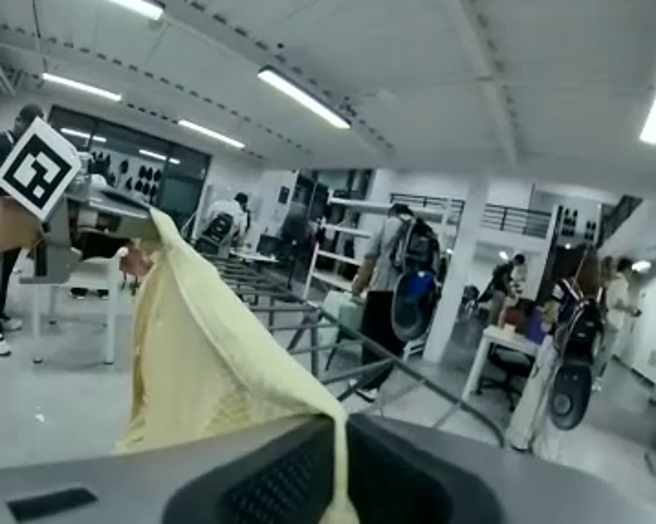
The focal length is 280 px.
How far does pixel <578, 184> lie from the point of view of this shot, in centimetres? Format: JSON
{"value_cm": 242}

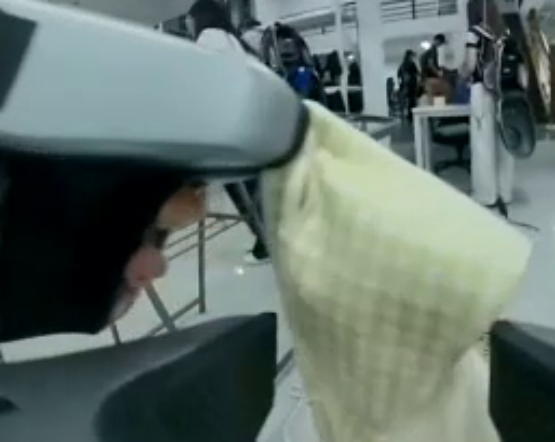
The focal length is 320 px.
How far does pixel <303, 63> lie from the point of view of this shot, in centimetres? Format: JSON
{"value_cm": 208}

